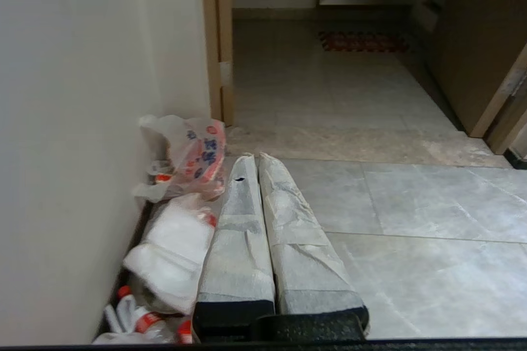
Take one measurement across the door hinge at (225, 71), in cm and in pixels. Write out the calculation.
Physical size ≈ 9.4 cm
Edge pixels: (225, 61), (225, 86)
Apparent size = 86 - 61 = 25 px
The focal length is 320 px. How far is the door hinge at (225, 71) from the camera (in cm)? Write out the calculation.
Depth = focal length * physical size / apparent size = 320 * 9.4 / 25 = 120.3 cm
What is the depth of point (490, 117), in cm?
129.0
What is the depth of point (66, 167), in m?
0.602
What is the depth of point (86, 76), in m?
0.655
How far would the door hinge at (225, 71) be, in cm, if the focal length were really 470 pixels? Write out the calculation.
Depth = focal length * physical size / apparent size = 470 * 9.4 / 25 = 176.7 cm
